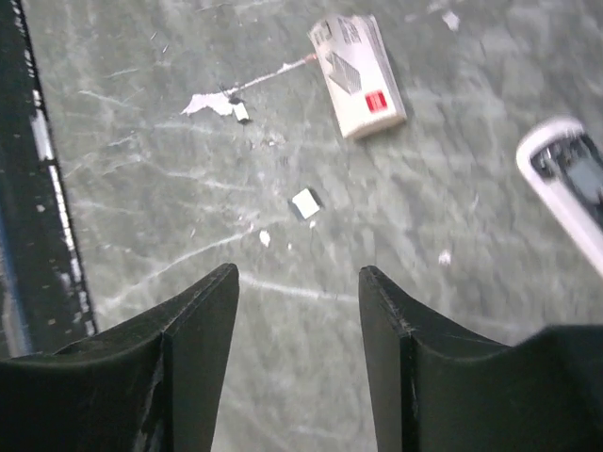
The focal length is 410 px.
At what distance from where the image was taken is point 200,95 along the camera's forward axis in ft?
0.777

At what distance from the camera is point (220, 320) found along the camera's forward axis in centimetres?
12.1

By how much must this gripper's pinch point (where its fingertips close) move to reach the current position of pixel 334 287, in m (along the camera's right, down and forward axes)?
(0.019, 0.014, 0.065)

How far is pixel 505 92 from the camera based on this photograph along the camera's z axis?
7.16 inches

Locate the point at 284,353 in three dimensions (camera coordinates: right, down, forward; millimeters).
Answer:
(-10, 70, 227)

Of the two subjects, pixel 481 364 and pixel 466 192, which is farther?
pixel 466 192

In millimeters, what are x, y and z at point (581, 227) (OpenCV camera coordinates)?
(112, 1, 159)

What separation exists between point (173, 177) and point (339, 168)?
0.335 feet

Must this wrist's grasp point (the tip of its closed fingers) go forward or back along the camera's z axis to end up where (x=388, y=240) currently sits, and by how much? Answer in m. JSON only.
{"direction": "forward", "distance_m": 0.054}

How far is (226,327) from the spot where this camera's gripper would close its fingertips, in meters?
0.033

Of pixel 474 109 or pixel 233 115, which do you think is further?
pixel 233 115

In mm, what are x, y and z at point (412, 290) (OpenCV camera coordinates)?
(55, 32, 201)

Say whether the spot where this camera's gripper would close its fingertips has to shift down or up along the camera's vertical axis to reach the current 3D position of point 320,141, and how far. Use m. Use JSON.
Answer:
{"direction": "up", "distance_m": 0.062}

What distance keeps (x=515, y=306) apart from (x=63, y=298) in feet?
0.908

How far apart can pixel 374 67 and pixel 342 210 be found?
7.1cm

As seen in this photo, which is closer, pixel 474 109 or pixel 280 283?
pixel 474 109

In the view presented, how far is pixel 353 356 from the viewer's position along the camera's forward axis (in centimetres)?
21.3

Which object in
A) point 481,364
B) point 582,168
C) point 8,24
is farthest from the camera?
point 8,24

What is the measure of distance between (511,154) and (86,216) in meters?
0.254

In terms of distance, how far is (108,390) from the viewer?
0.186ft

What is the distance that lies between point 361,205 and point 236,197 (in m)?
0.072

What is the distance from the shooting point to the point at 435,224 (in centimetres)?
19.5

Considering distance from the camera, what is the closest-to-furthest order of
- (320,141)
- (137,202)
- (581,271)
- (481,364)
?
(481,364) < (581,271) < (320,141) < (137,202)

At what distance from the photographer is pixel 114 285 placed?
265 millimetres

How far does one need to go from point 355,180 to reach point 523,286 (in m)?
0.093

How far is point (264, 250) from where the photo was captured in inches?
8.95

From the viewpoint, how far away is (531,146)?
171mm
